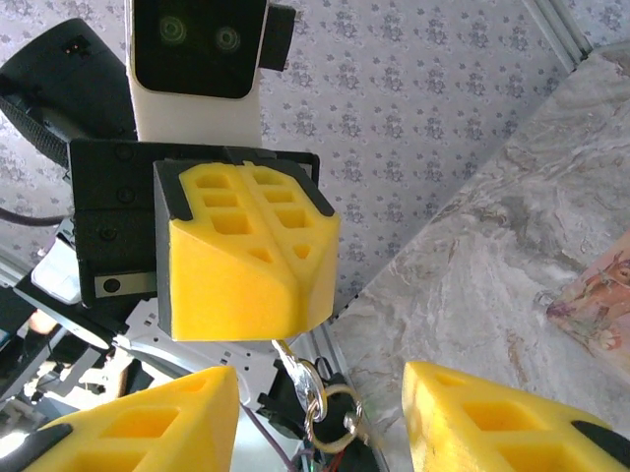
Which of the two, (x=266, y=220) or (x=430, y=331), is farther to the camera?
(x=430, y=331)

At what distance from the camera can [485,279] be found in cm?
53.7

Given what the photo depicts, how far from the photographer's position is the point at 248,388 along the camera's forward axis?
1.535 feet

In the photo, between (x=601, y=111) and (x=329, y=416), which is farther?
(x=601, y=111)

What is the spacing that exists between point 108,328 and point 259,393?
196mm

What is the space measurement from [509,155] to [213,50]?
26.51 inches

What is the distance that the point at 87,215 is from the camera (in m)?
0.134

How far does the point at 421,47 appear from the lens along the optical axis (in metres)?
0.713

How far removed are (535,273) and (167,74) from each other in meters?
0.489

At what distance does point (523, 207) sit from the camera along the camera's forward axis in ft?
1.882

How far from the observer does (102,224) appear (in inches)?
5.43

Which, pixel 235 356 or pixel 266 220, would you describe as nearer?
pixel 266 220

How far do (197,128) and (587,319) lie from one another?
0.330 m

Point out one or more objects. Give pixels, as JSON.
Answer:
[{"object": "key", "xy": [294, 360]}]

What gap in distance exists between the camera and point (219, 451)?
78mm

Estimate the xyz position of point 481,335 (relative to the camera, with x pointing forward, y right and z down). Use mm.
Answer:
(483, 209, 126)

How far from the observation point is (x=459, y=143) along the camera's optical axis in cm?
78.2

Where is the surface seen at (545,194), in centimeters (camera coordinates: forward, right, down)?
(55.7, 33.5, -6.2)
